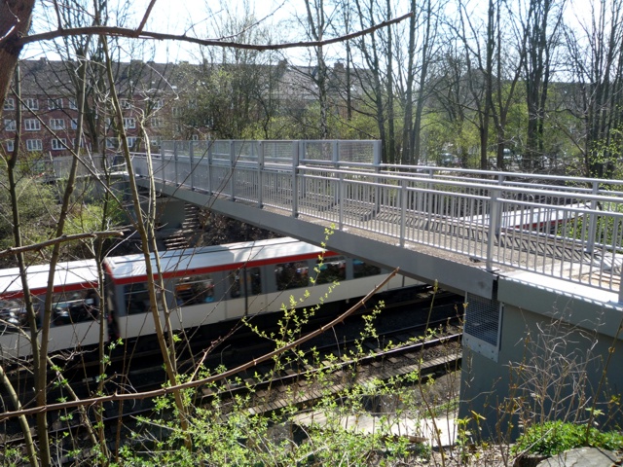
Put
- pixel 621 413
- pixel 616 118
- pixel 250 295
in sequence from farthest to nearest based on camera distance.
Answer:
1. pixel 616 118
2. pixel 250 295
3. pixel 621 413

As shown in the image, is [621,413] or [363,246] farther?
[363,246]

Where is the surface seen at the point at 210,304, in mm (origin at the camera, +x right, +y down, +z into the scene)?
(-2460, 1723, 13000)

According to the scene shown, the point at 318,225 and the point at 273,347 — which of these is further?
the point at 273,347

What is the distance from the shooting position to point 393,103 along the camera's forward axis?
74.0ft

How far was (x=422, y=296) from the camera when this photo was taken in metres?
15.8

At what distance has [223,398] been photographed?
10.9 metres

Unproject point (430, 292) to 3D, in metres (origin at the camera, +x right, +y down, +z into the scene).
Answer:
(3.60, 1.78, 16.06)

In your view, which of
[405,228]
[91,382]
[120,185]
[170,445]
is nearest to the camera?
[170,445]

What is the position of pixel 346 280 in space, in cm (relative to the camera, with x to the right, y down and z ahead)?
(92, 126, 1418)

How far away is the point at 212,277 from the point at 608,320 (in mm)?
9393

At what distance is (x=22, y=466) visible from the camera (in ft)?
27.3

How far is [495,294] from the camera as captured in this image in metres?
6.17

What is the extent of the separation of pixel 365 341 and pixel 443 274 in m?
6.81

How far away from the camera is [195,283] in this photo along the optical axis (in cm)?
1273

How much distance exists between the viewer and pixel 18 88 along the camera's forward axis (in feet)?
13.6

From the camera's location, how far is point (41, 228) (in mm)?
18062

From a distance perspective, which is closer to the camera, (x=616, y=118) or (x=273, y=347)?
(x=273, y=347)

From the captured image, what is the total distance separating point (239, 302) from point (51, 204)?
9.57m

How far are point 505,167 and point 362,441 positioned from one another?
72.4 feet

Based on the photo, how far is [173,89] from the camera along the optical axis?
15.4 ft

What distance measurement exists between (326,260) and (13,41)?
1224cm

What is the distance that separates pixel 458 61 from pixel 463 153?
435 centimetres
